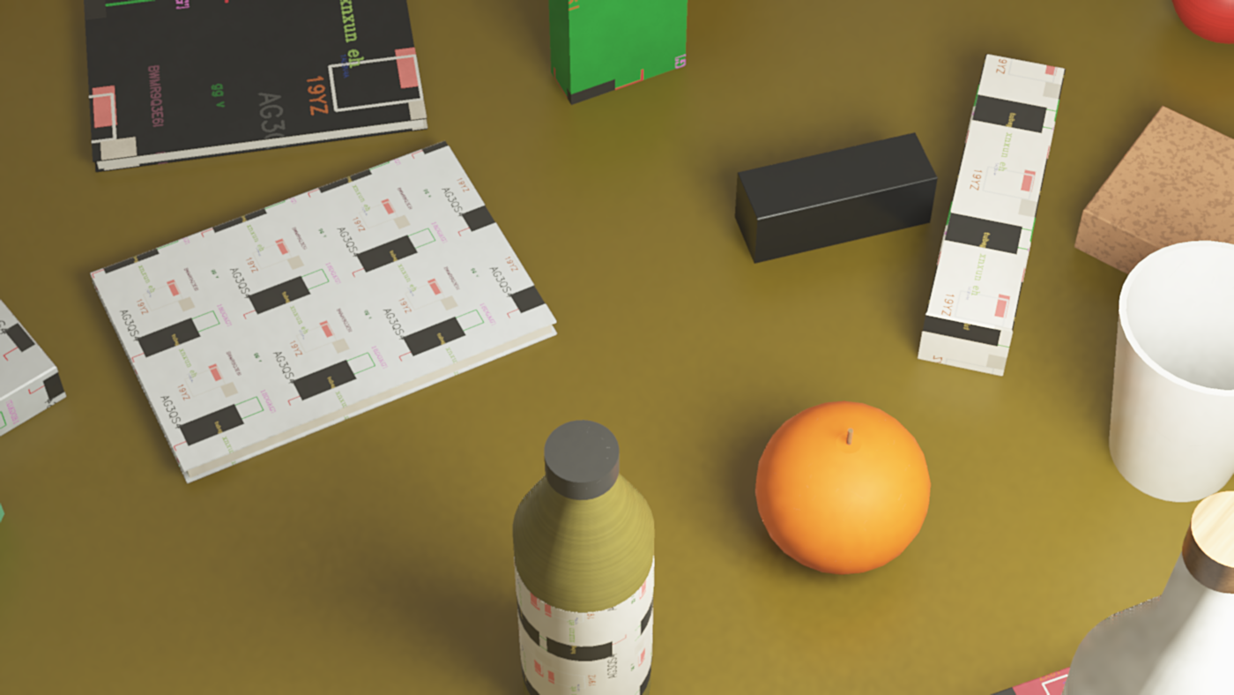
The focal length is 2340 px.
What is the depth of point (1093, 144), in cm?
128.1
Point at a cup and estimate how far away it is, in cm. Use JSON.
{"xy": [1195, 346], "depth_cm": 114.7}
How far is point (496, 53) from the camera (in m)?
1.322
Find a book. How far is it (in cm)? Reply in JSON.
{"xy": [320, 309], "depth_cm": 120.0}
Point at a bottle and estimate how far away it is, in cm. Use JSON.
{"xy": [584, 571], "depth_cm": 95.6}
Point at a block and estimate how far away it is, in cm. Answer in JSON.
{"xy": [835, 198], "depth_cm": 121.0}
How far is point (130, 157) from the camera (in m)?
1.265
